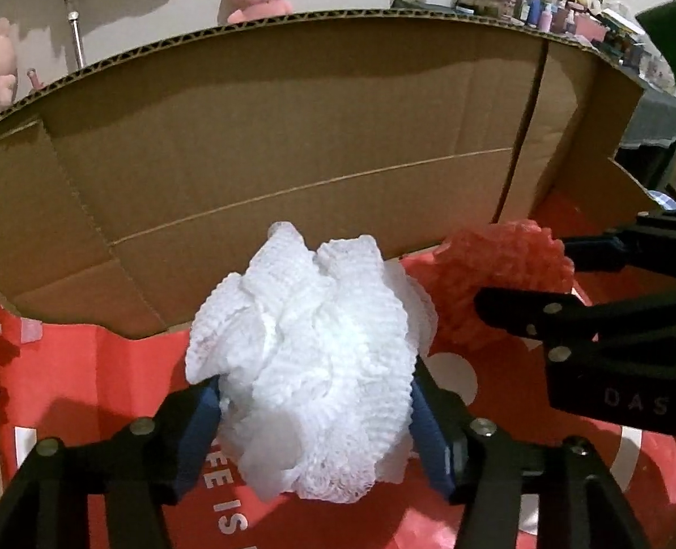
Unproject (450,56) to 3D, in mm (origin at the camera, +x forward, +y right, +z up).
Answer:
(115, 47, 87)

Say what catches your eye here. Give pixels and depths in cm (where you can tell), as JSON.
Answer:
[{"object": "red pouf", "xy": [498, 268], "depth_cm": 14.3}, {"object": "cardboard box", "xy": [288, 132], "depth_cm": 11.8}, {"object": "white mesh bath pouf", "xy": [305, 364]}]

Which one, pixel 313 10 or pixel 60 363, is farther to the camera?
pixel 313 10

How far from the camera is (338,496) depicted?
0.087m

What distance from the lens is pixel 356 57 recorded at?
10.4 centimetres

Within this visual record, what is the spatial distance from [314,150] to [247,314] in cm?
6.9

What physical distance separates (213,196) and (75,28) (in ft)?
2.950

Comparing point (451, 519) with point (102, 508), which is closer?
point (102, 508)

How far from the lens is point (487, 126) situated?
0.496ft

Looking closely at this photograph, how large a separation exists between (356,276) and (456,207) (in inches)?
4.35

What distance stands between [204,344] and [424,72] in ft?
0.418

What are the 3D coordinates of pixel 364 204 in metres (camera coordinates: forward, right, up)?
(0.161, 0.013, 0.033)

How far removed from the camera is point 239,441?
0.291ft

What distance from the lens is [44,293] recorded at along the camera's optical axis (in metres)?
0.116

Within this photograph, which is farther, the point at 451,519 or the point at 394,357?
the point at 451,519

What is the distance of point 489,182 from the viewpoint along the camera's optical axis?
7.23 inches

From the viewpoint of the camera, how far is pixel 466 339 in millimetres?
158

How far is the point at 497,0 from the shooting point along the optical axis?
691mm
